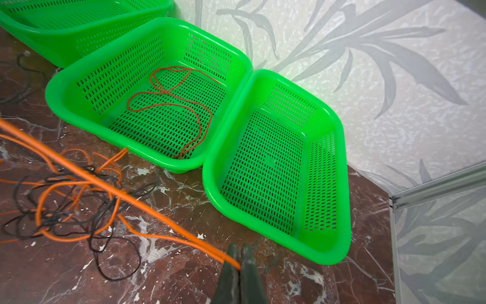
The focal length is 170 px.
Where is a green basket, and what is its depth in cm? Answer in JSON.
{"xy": [276, 167], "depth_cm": 41.7}
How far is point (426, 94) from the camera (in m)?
0.377
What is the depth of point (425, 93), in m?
0.377
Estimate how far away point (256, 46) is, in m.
0.490
